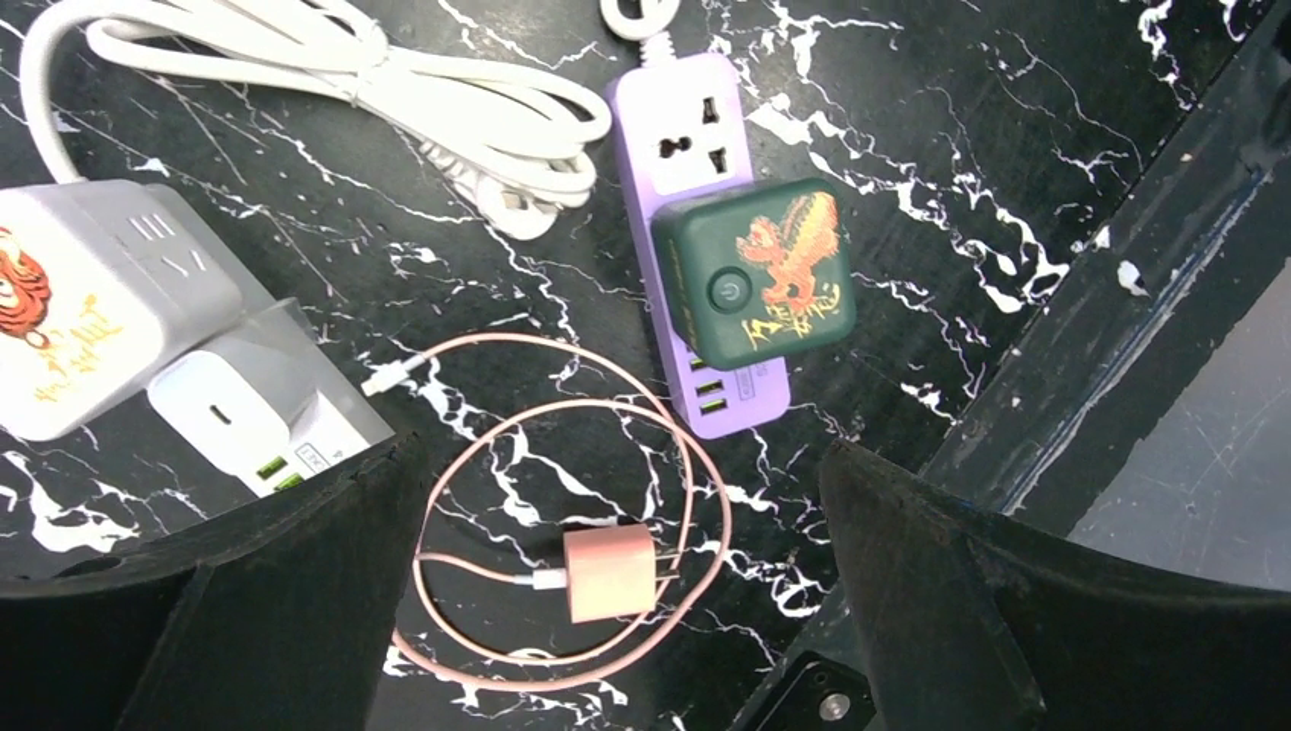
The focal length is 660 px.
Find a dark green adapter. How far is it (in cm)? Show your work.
Location: (755, 270)
Edge pixels: (738, 189), (775, 357)
Apparent size = sqrt((775 - 738)^2 + (357 - 189)^2) = 172 px
Real size ≈ 5.7 cm
Distance from the camera = focal length * real size / apparent size = 660 * 5.7 / 172 = 21.9 cm
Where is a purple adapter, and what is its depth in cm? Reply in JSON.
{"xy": [675, 98], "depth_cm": 25.2}
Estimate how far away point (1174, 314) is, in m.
0.369
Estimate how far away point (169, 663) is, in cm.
6.7
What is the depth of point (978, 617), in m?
0.083
